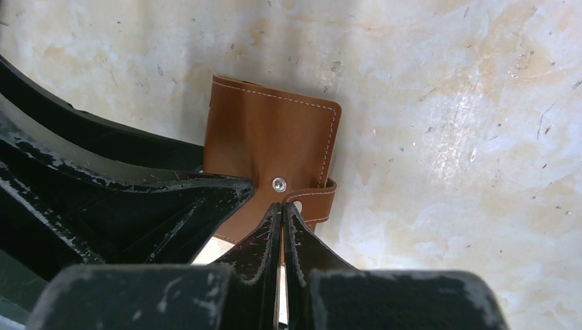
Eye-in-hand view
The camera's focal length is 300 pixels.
Q1. How far into the scene is the strap at 316,199, counting from the camera?
A1. 16.5 centimeters.

Q2. Tell me the distance from the viewpoint to the spot at 399,157.
A2. 17.0 centimeters.

Q3. What depth does the camera see the snap at 279,183 at?
A3. 17.2 centimeters.

Q4. Tell me the distance between the camera and the spot at 290,218.
A4. 11.6 centimeters.

